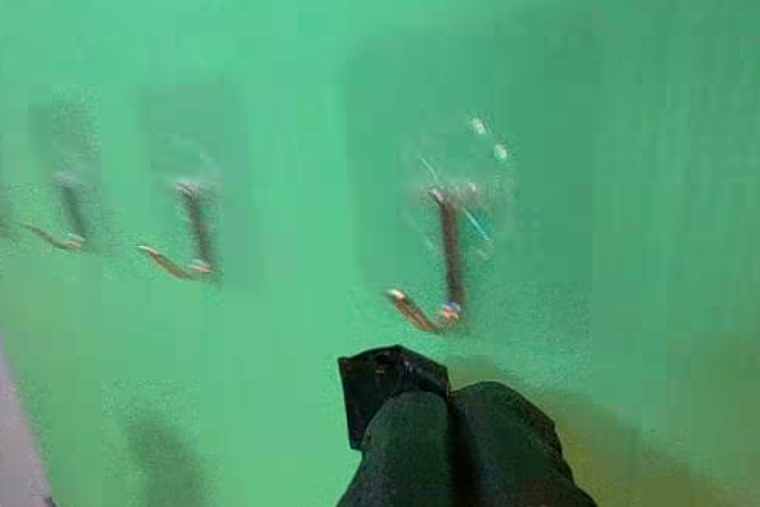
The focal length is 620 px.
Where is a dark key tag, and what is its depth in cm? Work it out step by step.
Pixel: (384, 383)
Edge pixels: (344, 403), (448, 382)
Size in pixels = sqrt((448 - 344)^2 + (403 - 382)^2) = 106 px
Real size ≈ 2.0 cm
Distance = focal length * real size / size in pixels = 620 * 2.0 / 106 = 11.7 cm
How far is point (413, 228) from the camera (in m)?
0.114
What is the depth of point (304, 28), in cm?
11.7
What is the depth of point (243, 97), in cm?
13.6
